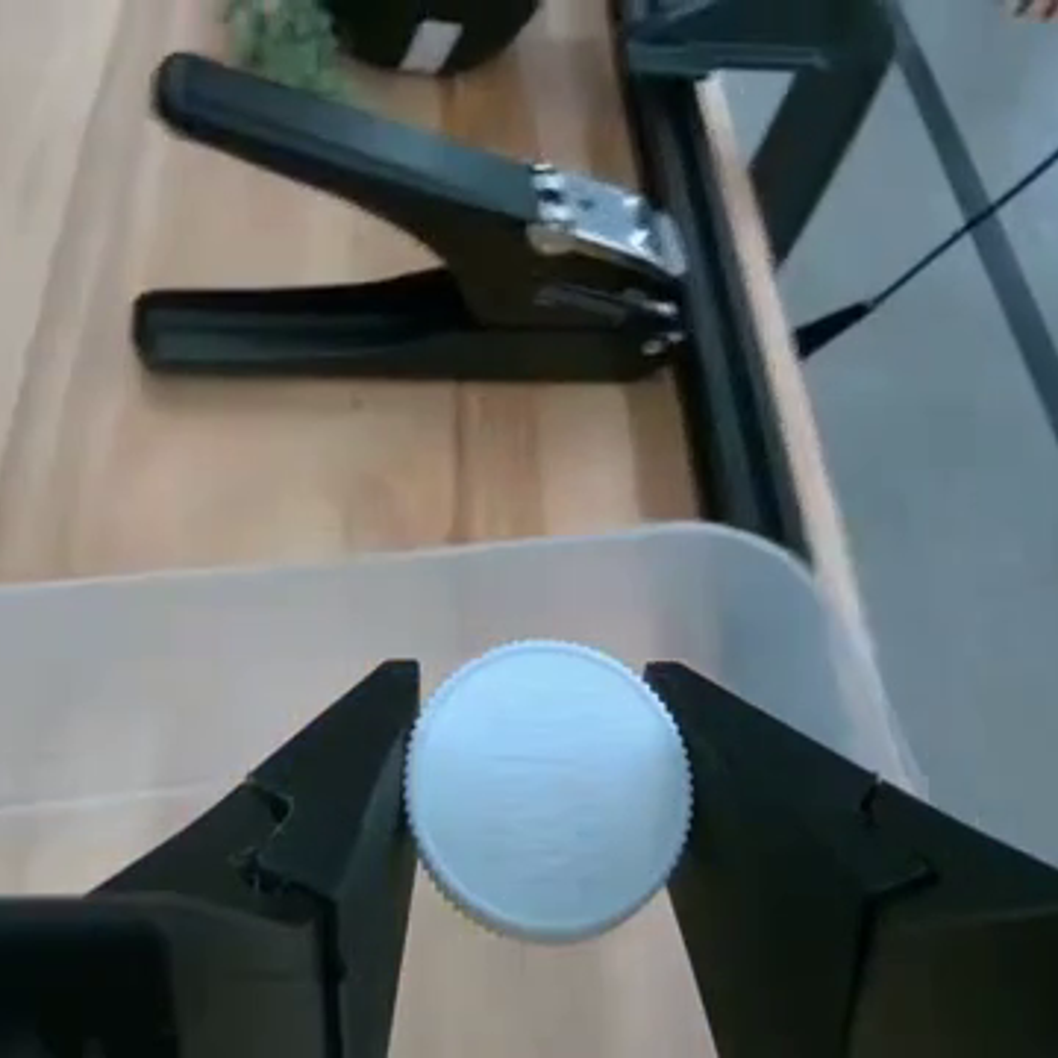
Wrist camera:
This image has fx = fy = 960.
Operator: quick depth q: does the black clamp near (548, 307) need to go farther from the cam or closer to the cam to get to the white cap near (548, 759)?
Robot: closer
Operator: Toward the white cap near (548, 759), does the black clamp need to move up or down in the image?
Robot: down
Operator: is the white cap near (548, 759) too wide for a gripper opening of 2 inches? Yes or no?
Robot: no
